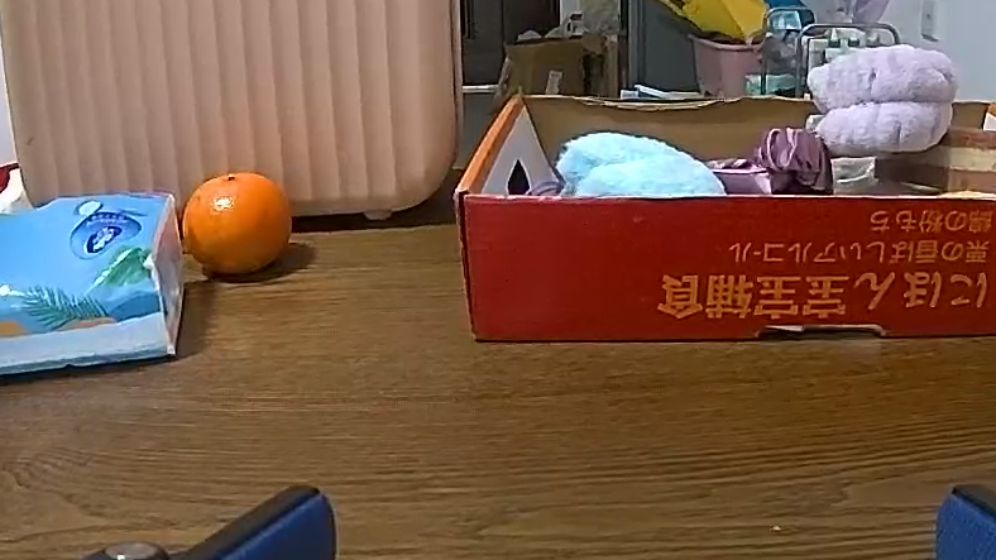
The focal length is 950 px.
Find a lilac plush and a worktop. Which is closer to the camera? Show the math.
Lilac plush: at (882, 85), depth ≈ 43.8 cm
Worktop: at (643, 425), depth ≈ 36.3 cm
Compare the depths: 36.3 < 43.8
Closer to the camera: worktop
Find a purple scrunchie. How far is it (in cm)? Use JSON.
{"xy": [790, 161], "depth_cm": 46.1}
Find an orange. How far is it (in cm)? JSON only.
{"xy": [236, 225], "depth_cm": 48.3}
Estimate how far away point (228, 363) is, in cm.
40.2
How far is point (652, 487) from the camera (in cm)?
32.5
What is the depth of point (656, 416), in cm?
36.9
